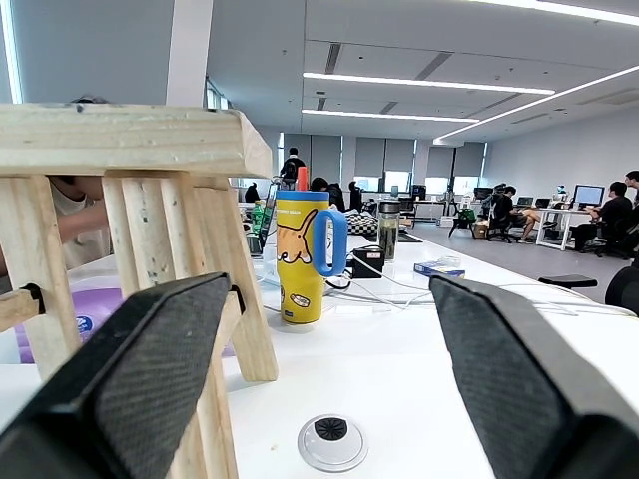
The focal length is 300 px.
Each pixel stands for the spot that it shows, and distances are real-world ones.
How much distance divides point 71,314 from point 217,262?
0.141 meters

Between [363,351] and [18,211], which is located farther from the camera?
[363,351]

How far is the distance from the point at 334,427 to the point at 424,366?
15.7 cm

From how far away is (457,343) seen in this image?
0.080m

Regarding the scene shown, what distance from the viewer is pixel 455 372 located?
0.082 m

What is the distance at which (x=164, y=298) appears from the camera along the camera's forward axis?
0.225 feet

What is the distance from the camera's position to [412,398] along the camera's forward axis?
1.031 feet

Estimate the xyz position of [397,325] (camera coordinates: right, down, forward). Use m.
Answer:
(0.117, 0.106, 0.490)

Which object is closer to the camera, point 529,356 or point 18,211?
point 529,356

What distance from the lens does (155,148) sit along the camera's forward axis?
0.408ft

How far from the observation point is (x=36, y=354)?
0.265m

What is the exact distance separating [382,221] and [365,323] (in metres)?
0.502

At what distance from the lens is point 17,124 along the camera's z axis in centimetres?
12.2

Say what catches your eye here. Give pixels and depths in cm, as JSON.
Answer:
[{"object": "stool", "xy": [130, 144], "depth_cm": 12.4}]

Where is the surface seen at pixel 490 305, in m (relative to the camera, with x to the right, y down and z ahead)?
(0.037, 0.010, 0.068)

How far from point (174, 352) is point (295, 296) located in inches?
16.19

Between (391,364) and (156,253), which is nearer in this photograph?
(156,253)

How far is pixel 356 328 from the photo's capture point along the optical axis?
0.474m
